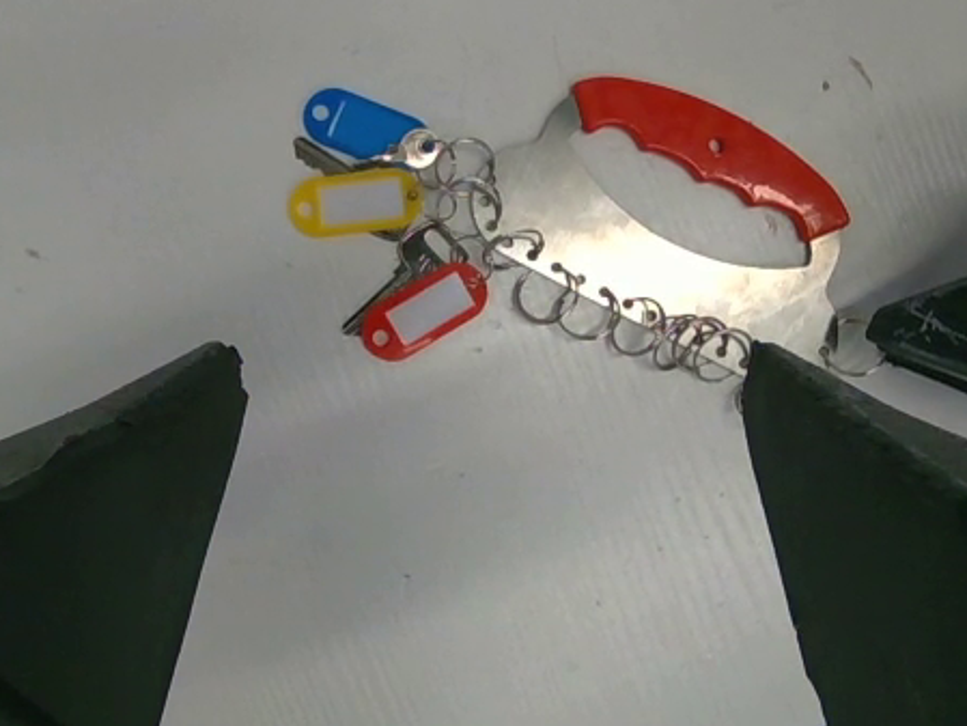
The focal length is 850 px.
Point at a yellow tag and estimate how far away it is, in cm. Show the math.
Location: (367, 201)
Opposite edges: (288, 209), (421, 195)
Size in pixels = sqrt((421 - 288)^2 + (209 - 195)^2) = 134 px
True size ≈ 4.9 cm
Distance = focal length * true size / size in pixels = 850 * 4.9 / 134 = 31.1 cm
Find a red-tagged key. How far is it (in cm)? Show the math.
Location: (446, 298)
Opposite edges: (367, 346), (481, 276)
Size in pixels = sqrt((481 - 367)^2 + (346 - 276)^2) = 134 px
True size ≈ 4.8 cm
Distance = focal length * true size / size in pixels = 850 * 4.8 / 134 = 30.4 cm
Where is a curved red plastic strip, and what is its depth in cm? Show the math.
Location: (724, 149)
Opposite edges: (578, 82), (850, 218)
Size in pixels = sqrt((850 - 578)^2 + (218 - 82)^2) = 304 px
True size ≈ 11.8 cm
Distance = focal length * true size / size in pixels = 850 * 11.8 / 304 = 33.0 cm
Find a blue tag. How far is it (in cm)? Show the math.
Location: (343, 121)
Opposite edges: (305, 105), (396, 143)
Size in pixels = sqrt((396 - 305)^2 + (143 - 105)^2) = 99 px
True size ≈ 3.6 cm
Distance = focal length * true size / size in pixels = 850 * 3.6 / 99 = 30.9 cm
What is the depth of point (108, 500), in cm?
9.7
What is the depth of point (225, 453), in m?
0.138
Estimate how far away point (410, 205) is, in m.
0.311
